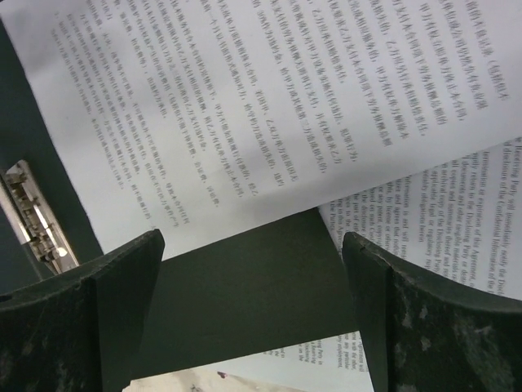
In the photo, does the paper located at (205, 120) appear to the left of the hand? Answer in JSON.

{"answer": true}

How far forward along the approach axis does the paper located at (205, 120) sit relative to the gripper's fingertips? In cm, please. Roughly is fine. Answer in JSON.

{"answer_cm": 8}

